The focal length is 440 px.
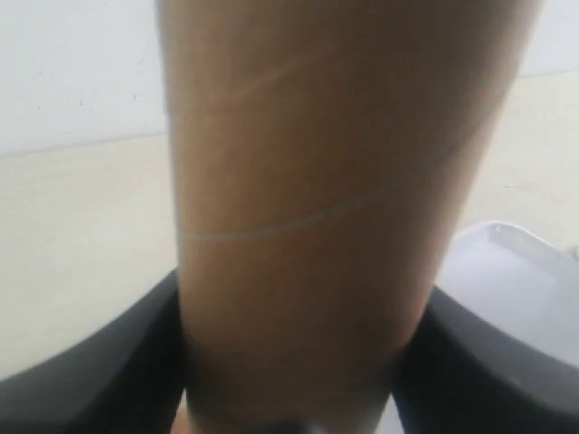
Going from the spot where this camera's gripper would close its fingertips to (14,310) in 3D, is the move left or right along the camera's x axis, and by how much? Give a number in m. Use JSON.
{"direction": "left", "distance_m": 0.187}

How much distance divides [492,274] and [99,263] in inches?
12.33

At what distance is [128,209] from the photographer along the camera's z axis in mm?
406

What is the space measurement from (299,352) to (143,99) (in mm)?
466

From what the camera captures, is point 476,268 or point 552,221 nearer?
point 476,268

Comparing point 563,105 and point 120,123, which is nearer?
point 120,123

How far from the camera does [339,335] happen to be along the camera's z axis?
0.269 ft

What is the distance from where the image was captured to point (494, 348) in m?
0.08

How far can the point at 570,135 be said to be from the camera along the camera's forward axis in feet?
1.95

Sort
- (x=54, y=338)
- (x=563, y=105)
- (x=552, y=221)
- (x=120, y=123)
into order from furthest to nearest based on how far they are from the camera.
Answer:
(x=563, y=105)
(x=120, y=123)
(x=552, y=221)
(x=54, y=338)

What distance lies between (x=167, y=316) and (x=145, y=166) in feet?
1.30

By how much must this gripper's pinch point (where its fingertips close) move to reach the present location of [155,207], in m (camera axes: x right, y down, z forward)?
(-0.124, -0.022, 0.291)

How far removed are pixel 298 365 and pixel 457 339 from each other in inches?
1.18

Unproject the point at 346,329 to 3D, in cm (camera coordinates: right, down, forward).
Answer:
(1.1, 2.4, 8.2)

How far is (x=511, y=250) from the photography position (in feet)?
1.28

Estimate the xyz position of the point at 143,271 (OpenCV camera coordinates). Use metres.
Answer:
(-0.111, 0.057, 0.343)

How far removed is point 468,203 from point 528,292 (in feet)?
0.39

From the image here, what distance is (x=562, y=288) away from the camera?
35.6cm

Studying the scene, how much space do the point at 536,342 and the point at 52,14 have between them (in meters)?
0.48

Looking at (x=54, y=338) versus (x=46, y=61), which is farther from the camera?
(x=46, y=61)

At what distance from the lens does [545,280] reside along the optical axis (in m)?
0.36

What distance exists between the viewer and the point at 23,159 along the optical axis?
465 millimetres

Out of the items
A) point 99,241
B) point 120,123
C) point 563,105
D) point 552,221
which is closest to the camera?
point 99,241

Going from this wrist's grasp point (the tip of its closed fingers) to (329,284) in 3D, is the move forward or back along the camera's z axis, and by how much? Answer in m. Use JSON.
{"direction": "back", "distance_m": 0.041}

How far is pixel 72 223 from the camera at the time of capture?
0.39 m

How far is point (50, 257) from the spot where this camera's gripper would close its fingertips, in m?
0.30

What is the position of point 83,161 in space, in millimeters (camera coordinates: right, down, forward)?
(-214, -37, 470)
